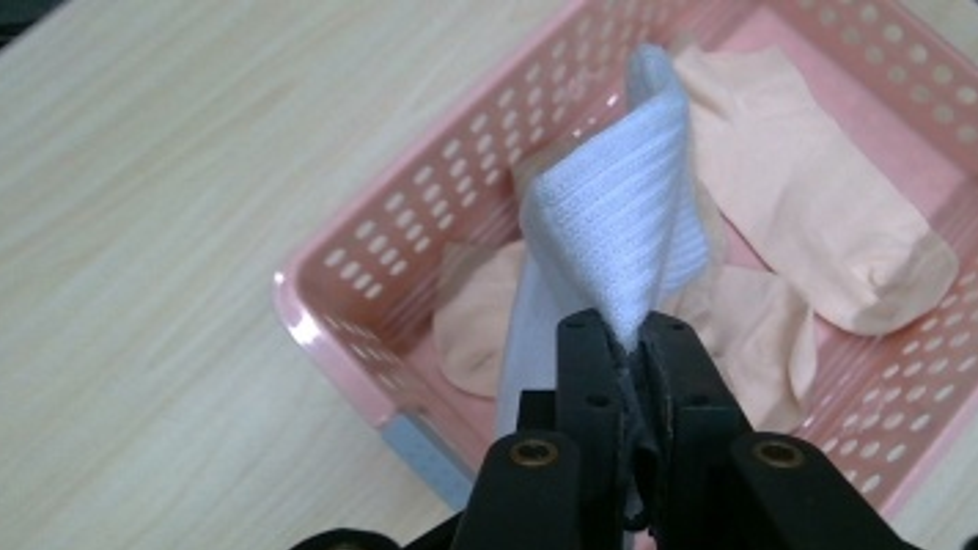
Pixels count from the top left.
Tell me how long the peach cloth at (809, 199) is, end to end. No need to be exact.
0.17 m
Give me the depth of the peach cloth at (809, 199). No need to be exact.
0.30 m
